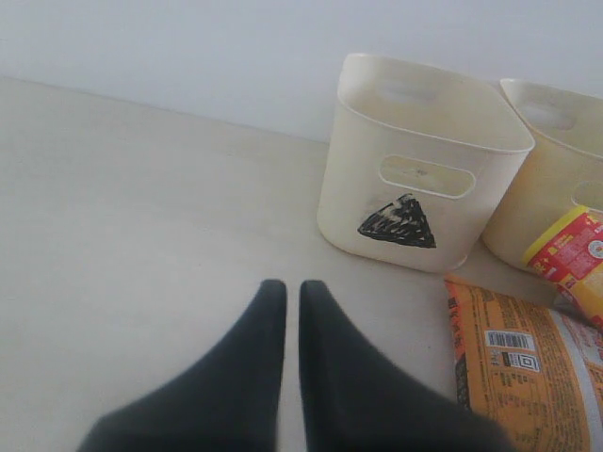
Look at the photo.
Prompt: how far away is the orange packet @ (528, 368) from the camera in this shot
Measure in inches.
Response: ~12.7 inches.

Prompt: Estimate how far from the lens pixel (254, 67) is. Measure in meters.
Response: ~0.641 meters.

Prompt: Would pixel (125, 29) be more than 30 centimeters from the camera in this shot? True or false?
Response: True.

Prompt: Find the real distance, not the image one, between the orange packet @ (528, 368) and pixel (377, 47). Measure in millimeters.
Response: ~433 millimeters.

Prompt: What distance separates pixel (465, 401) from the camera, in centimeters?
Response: ~31.5 centimeters.

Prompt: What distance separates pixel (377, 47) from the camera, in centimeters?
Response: ~61.0 centimeters.

